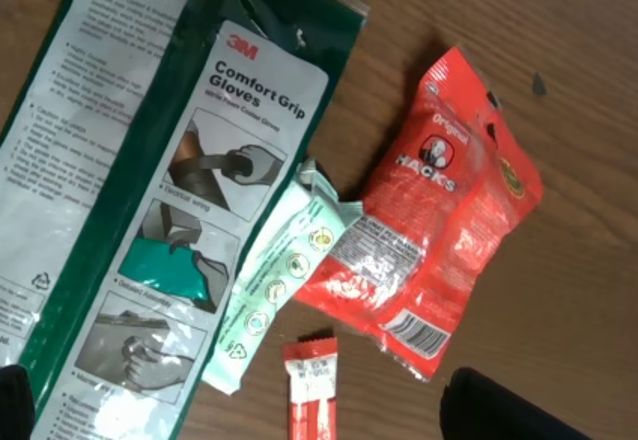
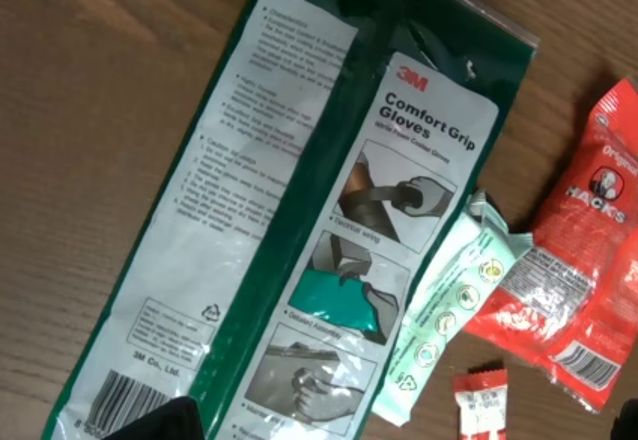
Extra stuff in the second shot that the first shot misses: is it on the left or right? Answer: left
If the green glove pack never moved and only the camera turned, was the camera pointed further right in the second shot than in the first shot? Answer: no
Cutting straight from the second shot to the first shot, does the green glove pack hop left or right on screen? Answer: left
